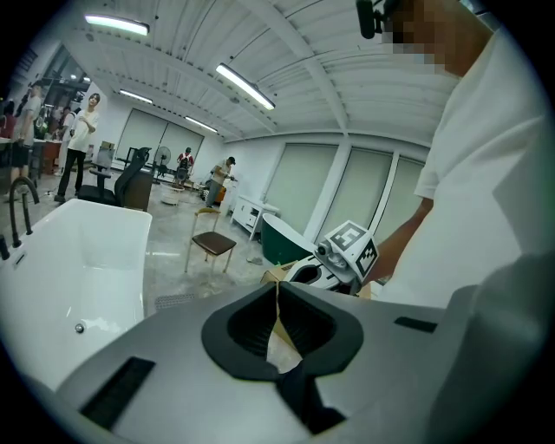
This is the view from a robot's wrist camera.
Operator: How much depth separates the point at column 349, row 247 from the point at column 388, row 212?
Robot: About 148 cm
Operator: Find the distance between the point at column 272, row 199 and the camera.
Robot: About 317 cm
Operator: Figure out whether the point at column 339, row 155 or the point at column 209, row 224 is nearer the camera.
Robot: The point at column 339, row 155
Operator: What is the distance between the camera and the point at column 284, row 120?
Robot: About 268 cm
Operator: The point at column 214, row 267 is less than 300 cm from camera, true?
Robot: Yes
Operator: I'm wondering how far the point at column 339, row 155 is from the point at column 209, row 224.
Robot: About 297 cm
